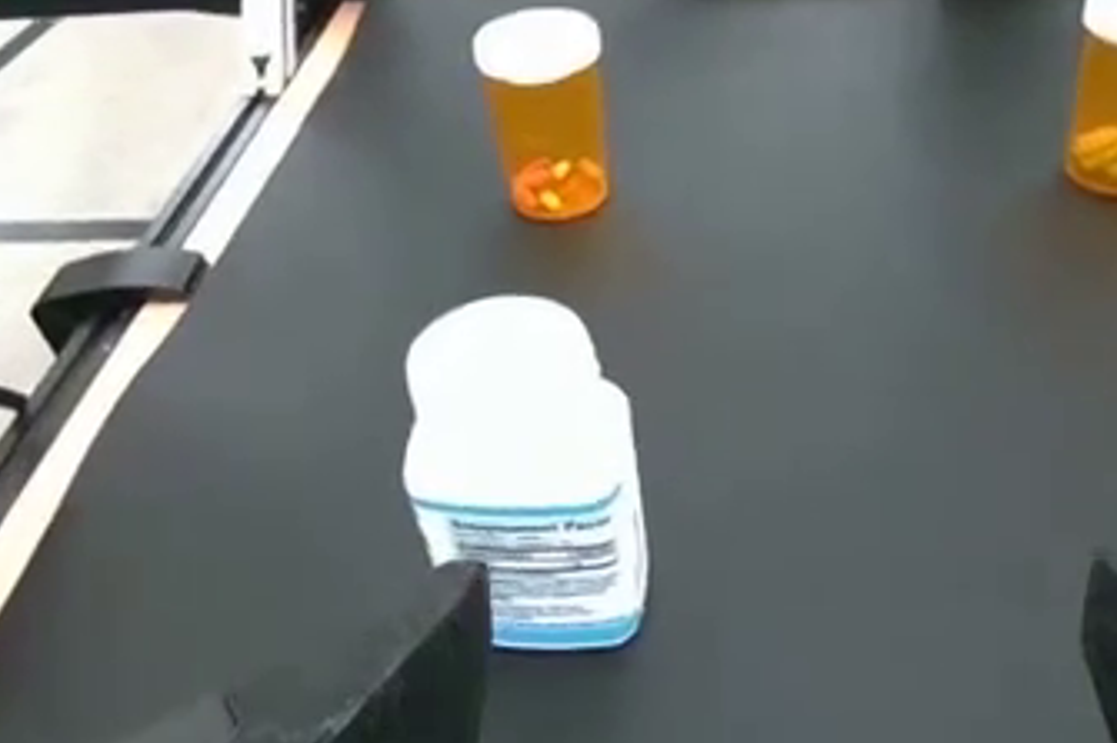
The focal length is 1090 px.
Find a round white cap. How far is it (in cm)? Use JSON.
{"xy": [531, 44], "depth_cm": 38.7}
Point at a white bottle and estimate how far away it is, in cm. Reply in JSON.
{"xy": [518, 458], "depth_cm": 23.0}
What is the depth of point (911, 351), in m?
0.349
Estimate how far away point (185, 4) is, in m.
0.601
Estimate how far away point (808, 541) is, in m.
0.296
